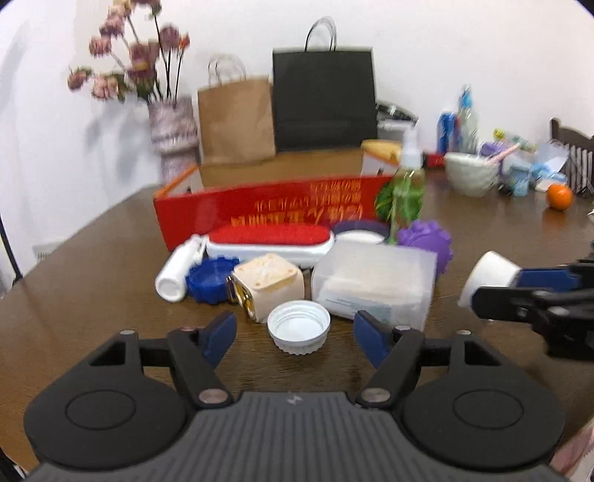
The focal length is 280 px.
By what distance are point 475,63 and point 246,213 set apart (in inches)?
36.34

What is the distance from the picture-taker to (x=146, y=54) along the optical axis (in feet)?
1.466

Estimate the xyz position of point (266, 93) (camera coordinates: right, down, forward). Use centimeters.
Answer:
(-7.7, -39.8, 63.7)

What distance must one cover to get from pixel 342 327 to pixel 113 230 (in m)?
0.437

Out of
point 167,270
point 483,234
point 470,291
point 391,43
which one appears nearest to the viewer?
point 470,291

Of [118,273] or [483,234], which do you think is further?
[483,234]

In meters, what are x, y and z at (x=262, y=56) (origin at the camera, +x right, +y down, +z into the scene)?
(-0.094, -0.532, 0.637)

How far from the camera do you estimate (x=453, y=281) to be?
225 millimetres

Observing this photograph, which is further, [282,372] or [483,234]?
[483,234]

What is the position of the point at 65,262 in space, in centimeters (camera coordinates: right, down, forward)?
(-35.8, 2.4, 32.1)

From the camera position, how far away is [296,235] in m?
0.267

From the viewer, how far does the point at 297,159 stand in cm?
51.5

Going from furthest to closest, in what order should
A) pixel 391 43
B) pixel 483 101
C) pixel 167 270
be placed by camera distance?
pixel 483 101 > pixel 391 43 > pixel 167 270

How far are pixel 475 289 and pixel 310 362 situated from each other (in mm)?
113

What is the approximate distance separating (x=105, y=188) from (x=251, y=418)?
100.4 centimetres

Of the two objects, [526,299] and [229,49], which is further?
[229,49]

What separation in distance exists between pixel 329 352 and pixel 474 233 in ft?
0.887

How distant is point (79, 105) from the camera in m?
0.638

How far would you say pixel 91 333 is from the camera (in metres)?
0.189

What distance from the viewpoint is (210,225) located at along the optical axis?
12.21 inches

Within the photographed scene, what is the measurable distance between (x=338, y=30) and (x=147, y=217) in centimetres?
70.3

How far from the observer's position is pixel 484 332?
16.3 centimetres

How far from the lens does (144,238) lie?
373mm
